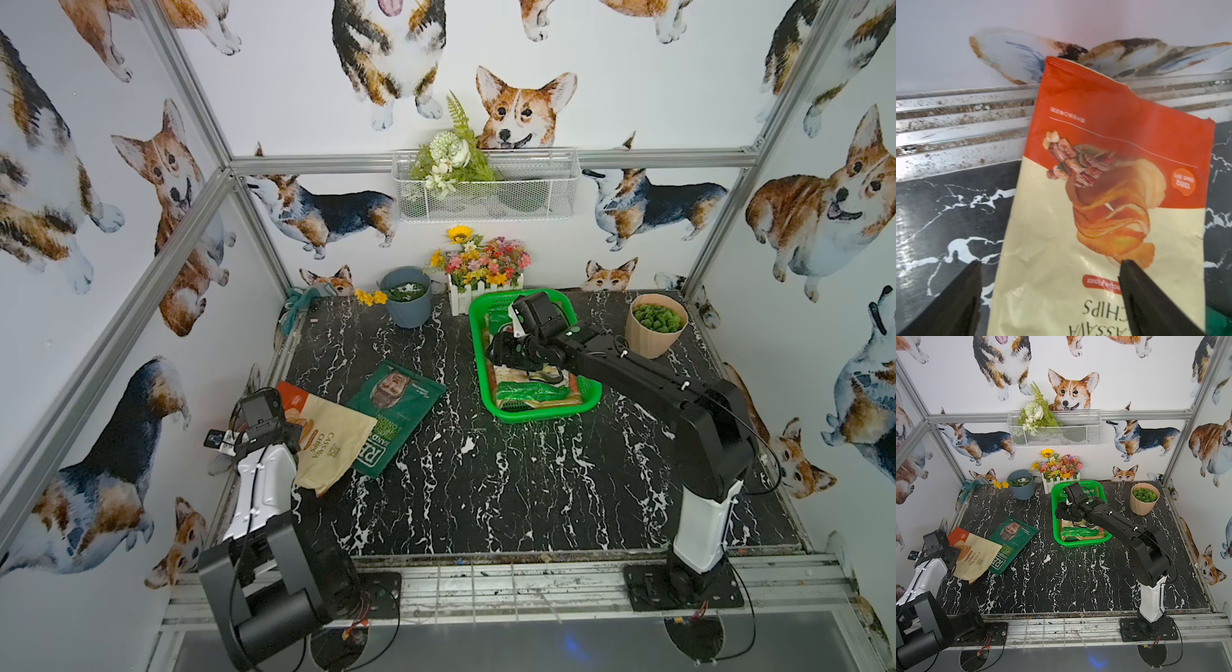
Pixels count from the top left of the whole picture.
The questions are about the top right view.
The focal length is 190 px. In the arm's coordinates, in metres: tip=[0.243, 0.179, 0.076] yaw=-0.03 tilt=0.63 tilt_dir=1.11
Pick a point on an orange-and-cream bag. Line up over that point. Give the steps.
Orange-and-cream bag: at (1105, 209)
Where the gripper would land: (1034, 240)
Gap right in the image ≈ 0.064 m
Gap up in the image ≈ 0.019 m
Image right, in the arm's axes = (cos(yaw), sin(yaw)) = (cos(-0.03), sin(-0.03)) = (1.000, -0.030)
Image up, in the arm's axes = (-sin(yaw), cos(yaw)) = (0.030, 1.000)
Move = gap right × image right + gap up × image up = 0.064 × (1.000, -0.030) + 0.019 × (0.030, 1.000) = (0.065, 0.017) m
New position = tip + move = (0.243, 0.179) + (0.065, 0.017) = (0.308, 0.196) m
Length of the move = √(0.065² + 0.017²) = 0.067 m
Already lined up (within 0.02 m)? 0.067 ≥ 0.02, so no
